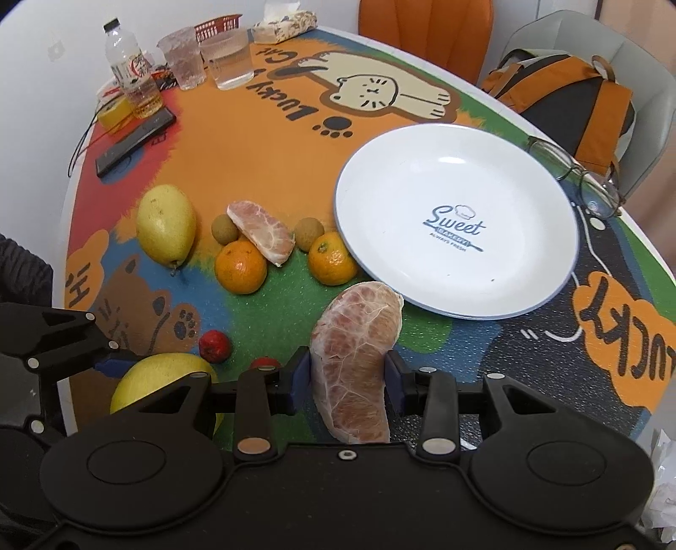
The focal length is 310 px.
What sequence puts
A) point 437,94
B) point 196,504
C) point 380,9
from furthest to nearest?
point 380,9, point 437,94, point 196,504

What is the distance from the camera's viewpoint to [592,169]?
41.6cm

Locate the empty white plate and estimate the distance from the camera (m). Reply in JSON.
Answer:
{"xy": [422, 169], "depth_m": 0.284}

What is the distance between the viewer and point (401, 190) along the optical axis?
276 mm

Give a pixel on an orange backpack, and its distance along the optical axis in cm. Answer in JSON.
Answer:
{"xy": [562, 110], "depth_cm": 43.7}

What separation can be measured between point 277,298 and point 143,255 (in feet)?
0.558

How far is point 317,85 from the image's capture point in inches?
16.53

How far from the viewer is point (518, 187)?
0.258 meters

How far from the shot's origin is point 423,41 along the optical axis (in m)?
0.852

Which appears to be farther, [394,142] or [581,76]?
[581,76]

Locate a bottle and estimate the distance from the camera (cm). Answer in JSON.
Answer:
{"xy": [130, 71], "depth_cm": 37.0}

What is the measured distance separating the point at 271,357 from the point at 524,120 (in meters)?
0.433

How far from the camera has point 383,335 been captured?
0.145 meters

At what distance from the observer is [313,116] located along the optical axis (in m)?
0.371

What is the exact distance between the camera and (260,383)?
0.087 metres

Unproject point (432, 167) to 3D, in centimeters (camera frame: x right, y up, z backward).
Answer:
(8.3, 10.7, -28.4)

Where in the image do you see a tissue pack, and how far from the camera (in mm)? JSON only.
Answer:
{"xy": [285, 25], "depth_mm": 536}

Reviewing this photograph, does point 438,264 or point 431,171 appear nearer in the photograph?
point 438,264

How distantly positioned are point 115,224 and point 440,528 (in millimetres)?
431

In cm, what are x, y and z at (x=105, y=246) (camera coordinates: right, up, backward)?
(-29.4, 3.9, -30.0)

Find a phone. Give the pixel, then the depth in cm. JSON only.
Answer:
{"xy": [135, 141], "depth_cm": 39.3}

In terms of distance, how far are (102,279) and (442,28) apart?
1.140 metres

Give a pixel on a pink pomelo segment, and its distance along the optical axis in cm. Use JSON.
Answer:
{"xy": [359, 355], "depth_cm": 13.7}
